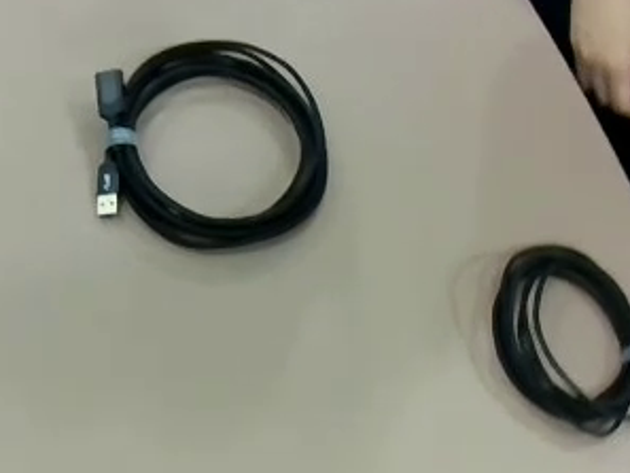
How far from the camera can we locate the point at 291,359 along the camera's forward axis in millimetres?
455

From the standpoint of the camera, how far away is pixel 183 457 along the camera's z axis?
40.8 centimetres

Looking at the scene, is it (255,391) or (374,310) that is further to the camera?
(374,310)

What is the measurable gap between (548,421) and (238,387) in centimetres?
21.6

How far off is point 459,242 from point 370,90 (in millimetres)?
133

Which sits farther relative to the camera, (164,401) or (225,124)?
(225,124)

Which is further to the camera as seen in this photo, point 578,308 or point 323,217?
point 578,308

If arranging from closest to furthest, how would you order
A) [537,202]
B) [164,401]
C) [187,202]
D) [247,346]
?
1. [164,401]
2. [247,346]
3. [187,202]
4. [537,202]

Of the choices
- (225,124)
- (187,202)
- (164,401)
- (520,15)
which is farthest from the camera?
(520,15)

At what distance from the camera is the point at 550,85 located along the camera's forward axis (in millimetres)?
643

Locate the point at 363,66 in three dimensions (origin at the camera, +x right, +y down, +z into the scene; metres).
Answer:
(0.039, -0.131, 0.579)

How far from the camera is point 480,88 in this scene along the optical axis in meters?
0.610

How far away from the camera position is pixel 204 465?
1.346 ft

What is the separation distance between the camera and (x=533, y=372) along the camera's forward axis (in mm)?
490

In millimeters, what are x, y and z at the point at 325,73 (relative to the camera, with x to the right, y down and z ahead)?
(9, -122, 564)

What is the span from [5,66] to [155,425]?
0.264 m

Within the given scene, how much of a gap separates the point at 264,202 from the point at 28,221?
151mm

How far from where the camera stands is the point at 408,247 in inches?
20.39

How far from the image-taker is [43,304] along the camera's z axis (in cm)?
42.1

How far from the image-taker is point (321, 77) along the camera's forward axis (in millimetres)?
561

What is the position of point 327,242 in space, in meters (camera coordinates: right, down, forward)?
(0.008, 0.004, 0.499)

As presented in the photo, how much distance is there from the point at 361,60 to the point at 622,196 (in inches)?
9.68

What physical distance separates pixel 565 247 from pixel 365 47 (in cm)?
21.4
